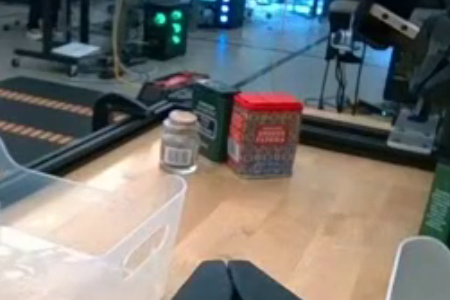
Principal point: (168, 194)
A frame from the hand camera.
Prompt: Estimate where the small jar is relative to the camera in 3D, returning x, y, z in centimeters with axes x forward, y right, z down.
Response: (59.5, 1.4, -6.9)

